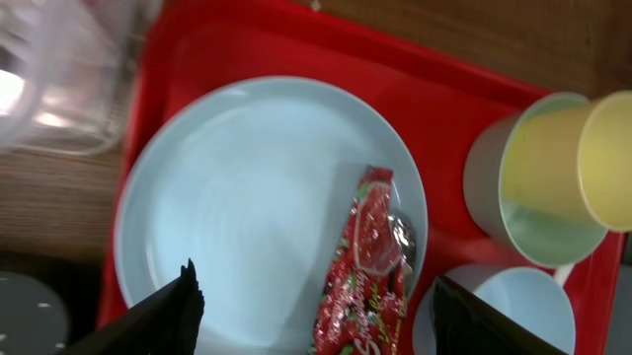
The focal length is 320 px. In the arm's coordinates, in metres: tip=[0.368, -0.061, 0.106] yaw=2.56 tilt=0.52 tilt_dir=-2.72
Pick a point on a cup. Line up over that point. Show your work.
Cup: at (567, 176)
Where the gripper would land: (262, 226)
Error right in the image ≈ 0.151 m
Error up in the image ≈ 0.035 m
Image right, in the arm's axes = (cos(yaw), sin(yaw)) = (cos(2.56), sin(2.56)) = (-0.836, 0.549)
Image up, in the arm's axes = (-sin(yaw), cos(yaw)) = (-0.549, -0.836)
Move = error right × image right + error up × image up = 0.151 × (-0.836, 0.549) + 0.035 × (-0.549, -0.836) = (-0.145, 0.054) m
New position = tip + move = (0.368, -0.061) + (-0.145, 0.054) = (0.223, -0.007) m
Distance to move = √((-0.145)² + 0.054²) = 0.155 m
Lined up already (within 0.02 m)? 0.155 ≥ 0.02, so no
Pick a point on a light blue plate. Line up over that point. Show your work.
Light blue plate: at (249, 169)
Where the gripper would land: (262, 226)
Error right in the image ≈ -0.008 m
Error up in the image ≈ 0.036 m
Image right, in the arm's axes = (cos(yaw), sin(yaw)) = (cos(2.56), sin(2.56)) = (-0.836, 0.549)
Image up, in the arm's axes = (-sin(yaw), cos(yaw)) = (-0.549, -0.836)
Move = error right × image right + error up × image up = -0.008 × (-0.836, 0.549) + 0.036 × (-0.549, -0.836) = (-0.013, -0.034) m
New position = tip + move = (0.368, -0.061) + (-0.013, -0.034) = (0.355, -0.095) m
Distance to move = √((-0.013)² + (-0.034)²) = 0.036 m
Lined up already (within 0.02 m)? 0.036 ≥ 0.02, so no
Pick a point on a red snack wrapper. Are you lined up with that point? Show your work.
Red snack wrapper: at (362, 304)
Where the gripper would land: (262, 226)
Error right in the image ≈ 0.063 m
Error up in the image ≈ -0.050 m
Image right, in the arm's axes = (cos(yaw), sin(yaw)) = (cos(2.56), sin(2.56)) = (-0.836, 0.549)
Image up, in the arm's axes = (-sin(yaw), cos(yaw)) = (-0.549, -0.836)
Move = error right × image right + error up × image up = 0.063 × (-0.836, 0.549) + (-0.050) × (-0.549, -0.836) = (-0.025, 0.076) m
New position = tip + move = (0.368, -0.061) + (-0.025, 0.076) = (0.343, 0.015) m
Distance to move = √((-0.025)² + 0.076²) = 0.080 m
Lined up (within 0.02 m)? 0.080 ≥ 0.02, so no
